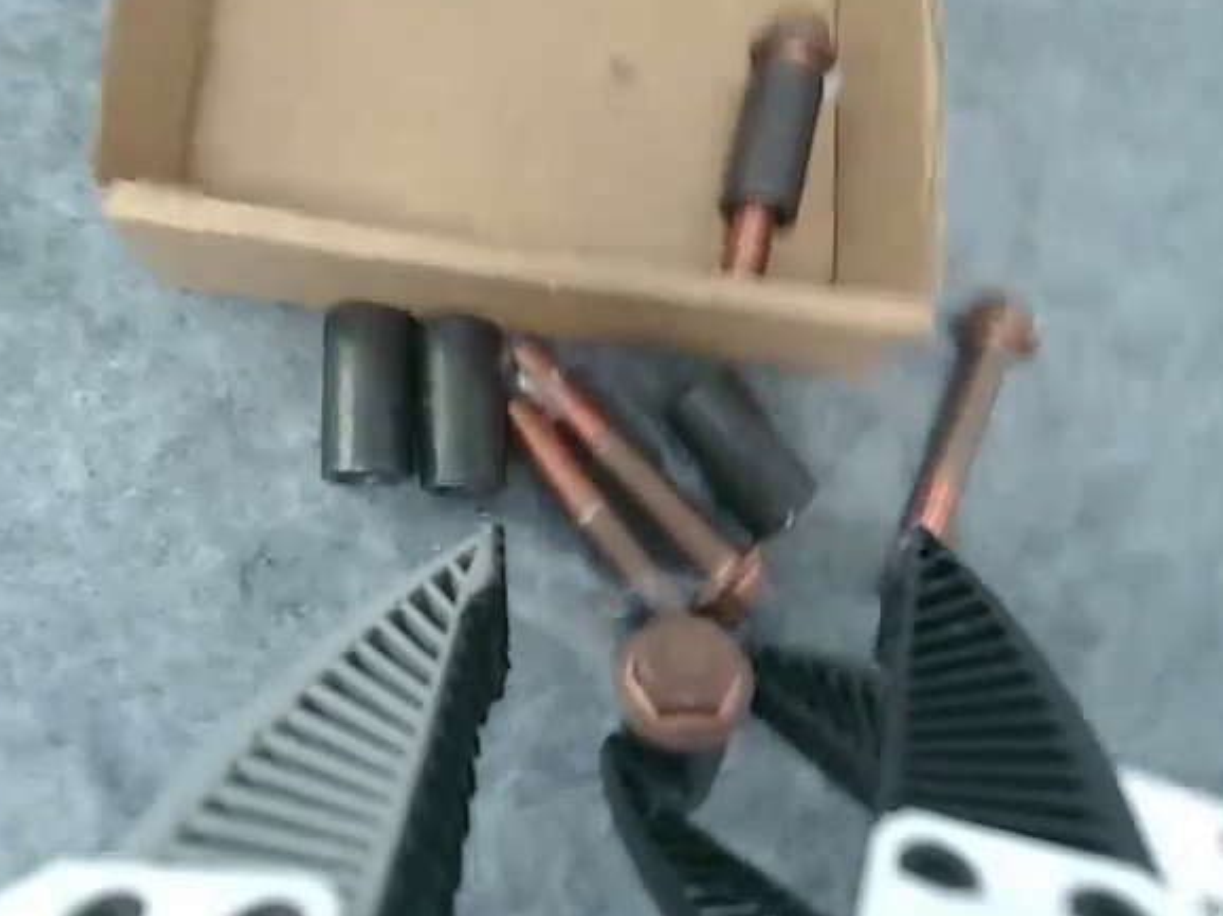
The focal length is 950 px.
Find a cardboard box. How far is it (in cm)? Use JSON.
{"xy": [506, 288], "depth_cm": 18.0}
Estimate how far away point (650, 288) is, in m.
0.176
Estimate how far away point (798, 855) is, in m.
0.199
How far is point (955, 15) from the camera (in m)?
0.254
